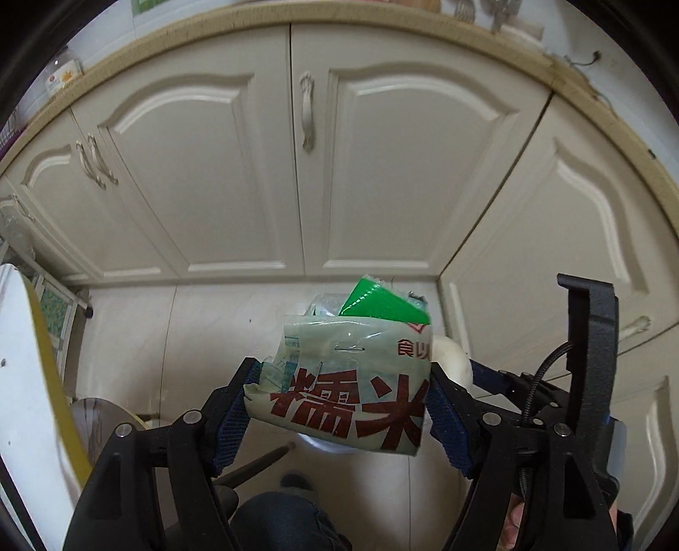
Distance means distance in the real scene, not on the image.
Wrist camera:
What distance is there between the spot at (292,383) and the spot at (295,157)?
Approximately 45.5 centimeters
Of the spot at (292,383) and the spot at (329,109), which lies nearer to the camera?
The spot at (292,383)
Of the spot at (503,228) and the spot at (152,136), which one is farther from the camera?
The spot at (503,228)
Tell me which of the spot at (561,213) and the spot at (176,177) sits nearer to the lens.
The spot at (561,213)
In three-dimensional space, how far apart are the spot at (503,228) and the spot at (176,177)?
Approximately 71.2 centimeters
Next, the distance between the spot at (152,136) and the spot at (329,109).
Approximately 32.2 centimeters
